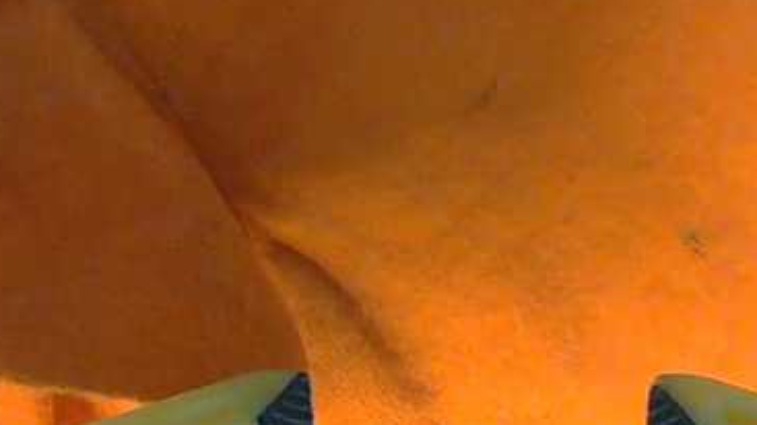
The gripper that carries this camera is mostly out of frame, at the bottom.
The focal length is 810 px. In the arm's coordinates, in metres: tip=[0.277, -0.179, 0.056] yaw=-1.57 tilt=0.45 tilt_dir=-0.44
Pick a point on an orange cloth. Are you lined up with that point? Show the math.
Orange cloth: at (539, 19)
Going straight down, the gripper lands at: (427, 311)
Gap right in the picture ~ 0.019 m
Gap up in the picture ~ 0.048 m
Picture right, in the arm's axes = (cos(yaw), sin(yaw)) = (cos(-1.57), sin(-1.57)) = (0.001, -1.000)
Picture up, in the arm's axes = (-sin(yaw), cos(yaw)) = (1.000, 0.001)
Move = gap right * picture right + gap up * picture up = 0.019 * (0.001, -1.000) + 0.048 * (1.000, 0.001) = (0.048, -0.019) m
Target = tip + move = (0.277, -0.179) + (0.048, -0.019) = (0.325, -0.198) m
Length of the move = sqrt(0.048**2 + (-0.019)**2) = 0.052 m
Lined up (within 0.02 m)? 0.052 >= 0.02, so no
